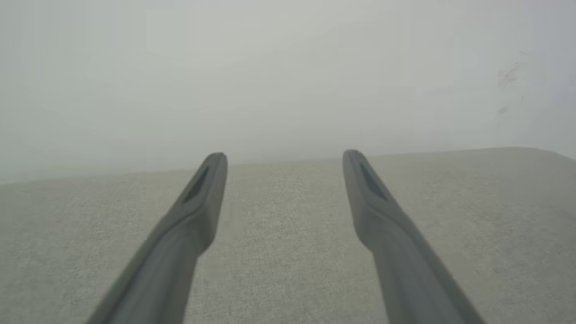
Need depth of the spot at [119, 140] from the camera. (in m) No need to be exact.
0.56 metres
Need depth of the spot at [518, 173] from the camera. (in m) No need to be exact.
0.45 metres
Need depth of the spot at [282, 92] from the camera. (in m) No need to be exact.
0.58 metres
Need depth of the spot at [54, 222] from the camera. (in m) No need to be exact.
0.31 metres
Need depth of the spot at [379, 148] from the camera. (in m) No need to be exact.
0.70 metres
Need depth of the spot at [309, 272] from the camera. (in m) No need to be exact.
0.27 metres
